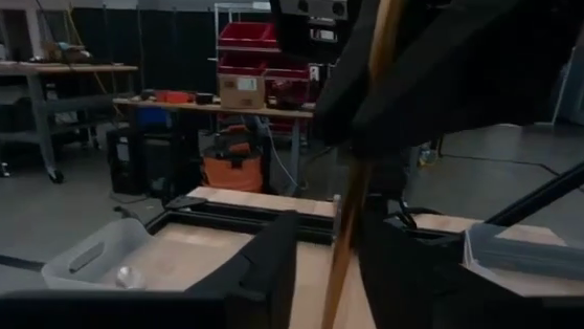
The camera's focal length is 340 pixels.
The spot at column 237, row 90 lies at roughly 269 cm from the camera.
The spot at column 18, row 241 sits 218 cm from the camera.
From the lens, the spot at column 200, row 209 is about 66 cm away.
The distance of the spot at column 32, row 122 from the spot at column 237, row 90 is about 228 cm.
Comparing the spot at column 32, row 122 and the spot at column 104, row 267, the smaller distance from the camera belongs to the spot at column 104, row 267.
